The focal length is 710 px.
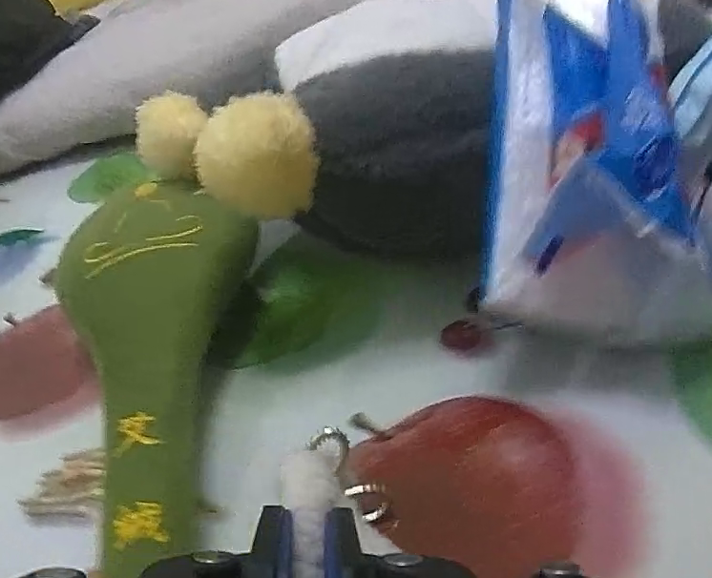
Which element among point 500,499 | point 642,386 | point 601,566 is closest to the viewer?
point 601,566

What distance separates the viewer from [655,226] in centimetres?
20.7

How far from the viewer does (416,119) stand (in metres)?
0.252

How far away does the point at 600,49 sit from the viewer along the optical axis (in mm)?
254

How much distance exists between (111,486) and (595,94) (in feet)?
0.699

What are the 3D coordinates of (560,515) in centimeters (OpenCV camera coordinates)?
(6.3, 6.7, 20.3)

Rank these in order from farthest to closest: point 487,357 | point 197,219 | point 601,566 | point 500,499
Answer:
point 197,219
point 487,357
point 500,499
point 601,566

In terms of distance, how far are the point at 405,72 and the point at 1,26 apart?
0.550m

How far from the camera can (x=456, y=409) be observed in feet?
0.823

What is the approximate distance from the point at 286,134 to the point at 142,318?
91 millimetres

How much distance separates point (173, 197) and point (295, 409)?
11.9 centimetres

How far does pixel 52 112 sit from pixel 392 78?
0.390 meters

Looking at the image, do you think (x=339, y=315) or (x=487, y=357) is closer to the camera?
(x=487, y=357)

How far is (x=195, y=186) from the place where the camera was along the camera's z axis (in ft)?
1.077

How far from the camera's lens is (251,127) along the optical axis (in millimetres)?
246

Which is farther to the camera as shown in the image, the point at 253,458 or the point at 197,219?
the point at 197,219

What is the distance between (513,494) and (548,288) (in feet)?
0.220

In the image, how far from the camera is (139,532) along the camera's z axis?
0.613 ft

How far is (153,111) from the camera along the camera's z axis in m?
0.333

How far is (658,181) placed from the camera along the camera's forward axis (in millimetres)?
211

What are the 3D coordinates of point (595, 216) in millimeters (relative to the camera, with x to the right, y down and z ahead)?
(75, -24, 214)

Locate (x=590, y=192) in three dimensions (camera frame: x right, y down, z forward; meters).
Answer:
(0.073, -0.031, 0.215)

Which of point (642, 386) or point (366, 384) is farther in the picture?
point (366, 384)
